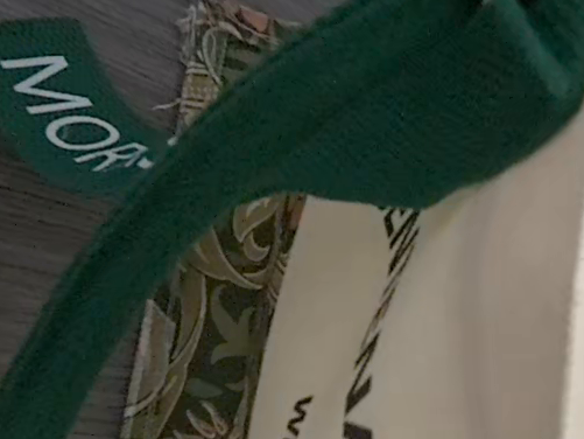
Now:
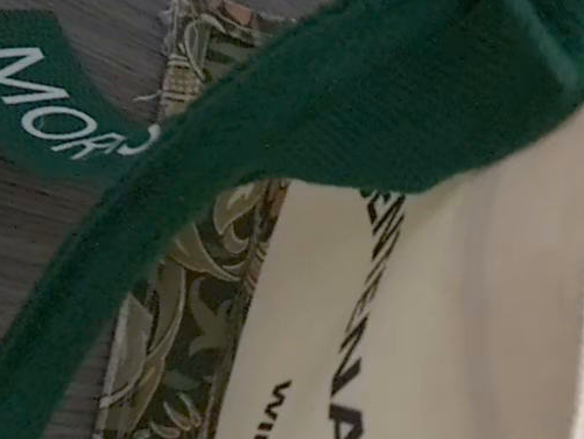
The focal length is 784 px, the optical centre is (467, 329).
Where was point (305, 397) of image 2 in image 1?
[323, 414]
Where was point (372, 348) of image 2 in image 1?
[382, 365]
